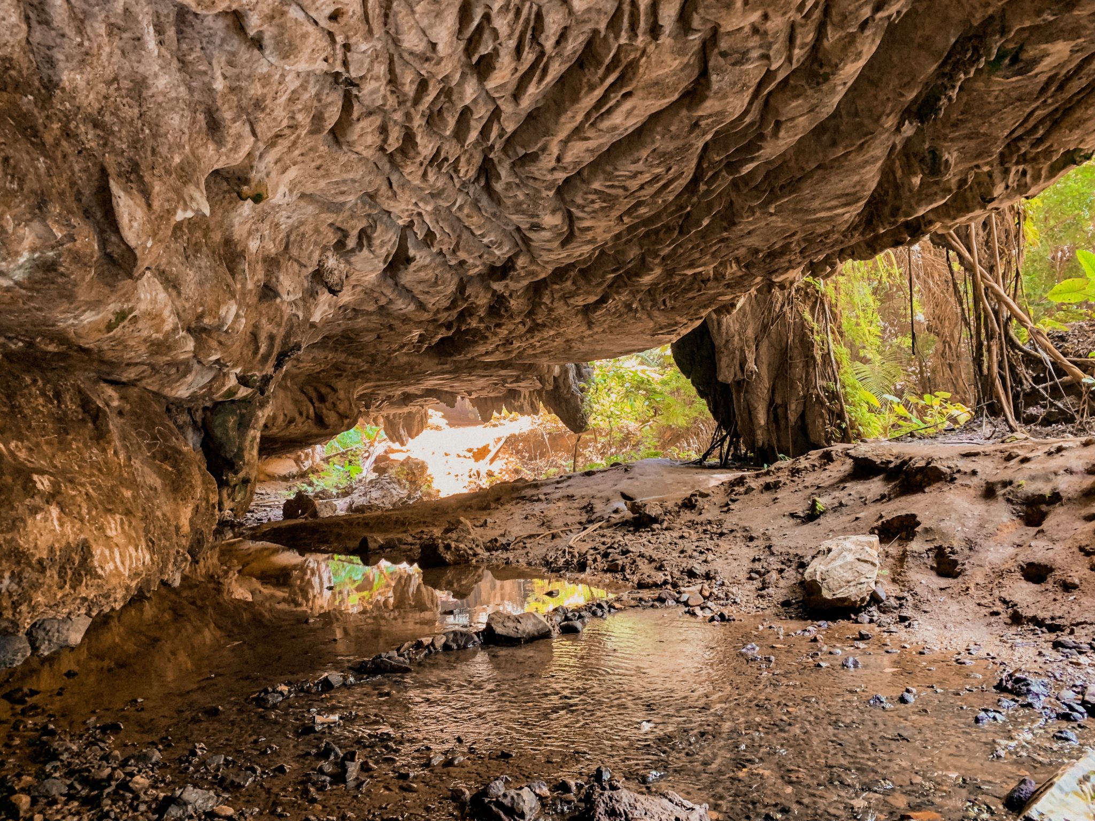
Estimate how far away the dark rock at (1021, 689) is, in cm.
248.2
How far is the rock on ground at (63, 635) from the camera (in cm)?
298.4
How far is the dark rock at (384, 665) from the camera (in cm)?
309.8
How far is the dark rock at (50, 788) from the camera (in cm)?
194.4
